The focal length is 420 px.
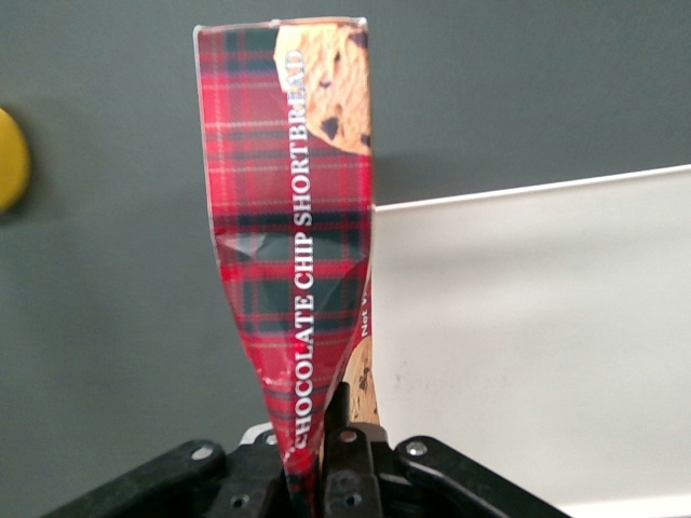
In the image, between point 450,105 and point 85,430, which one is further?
point 85,430

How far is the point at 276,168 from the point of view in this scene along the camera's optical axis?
0.09 m

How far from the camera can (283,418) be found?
0.10 m

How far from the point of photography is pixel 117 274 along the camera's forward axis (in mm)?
297

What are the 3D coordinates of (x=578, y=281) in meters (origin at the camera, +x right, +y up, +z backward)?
(0.158, -0.011, -0.286)

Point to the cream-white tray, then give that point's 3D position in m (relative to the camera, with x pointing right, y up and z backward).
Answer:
(540, 345), at (0.137, -0.058, -0.298)

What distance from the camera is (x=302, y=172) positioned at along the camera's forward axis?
0.296ft

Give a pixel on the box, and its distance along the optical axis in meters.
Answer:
(294, 260), 0.091 meters

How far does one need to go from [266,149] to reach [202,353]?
25.2 cm

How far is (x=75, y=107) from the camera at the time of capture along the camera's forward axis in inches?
10.76

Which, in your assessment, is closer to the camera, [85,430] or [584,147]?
[584,147]

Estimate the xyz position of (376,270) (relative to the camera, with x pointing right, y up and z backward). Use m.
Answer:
(0.019, -0.004, -0.288)

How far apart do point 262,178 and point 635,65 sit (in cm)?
27.9

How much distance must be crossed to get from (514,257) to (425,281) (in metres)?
0.06

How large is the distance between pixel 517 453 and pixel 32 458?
380 mm

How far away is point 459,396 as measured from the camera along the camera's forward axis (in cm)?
30.8

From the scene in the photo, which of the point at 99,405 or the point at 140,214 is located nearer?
the point at 140,214

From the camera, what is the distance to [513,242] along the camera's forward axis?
0.28 m

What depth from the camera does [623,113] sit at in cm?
26.4
